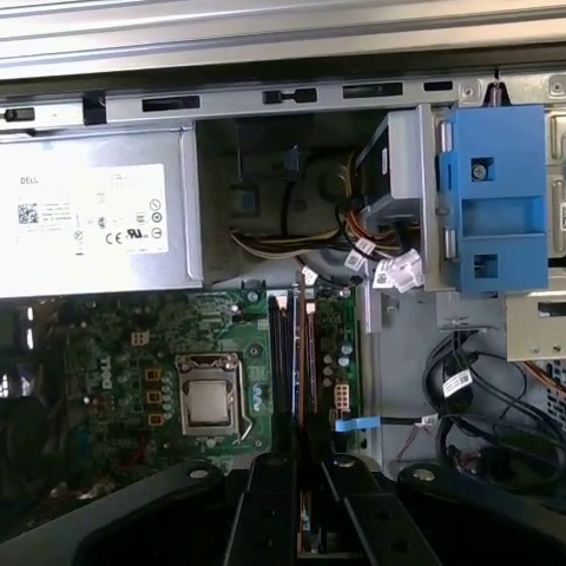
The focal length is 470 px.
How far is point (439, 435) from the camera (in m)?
0.34
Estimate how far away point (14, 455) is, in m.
0.27
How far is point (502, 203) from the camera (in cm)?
21.1
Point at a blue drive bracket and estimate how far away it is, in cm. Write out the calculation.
Location: (493, 170)
Opposite edges: (491, 108), (495, 292)
Size in pixels = sqrt((495 - 491)^2 + (292 - 108)^2) = 184 px
Actual size ≈ 8.2 cm
Depth = focal length * actual size / size in pixels = 470 * 8.2 / 184 = 20.9 cm
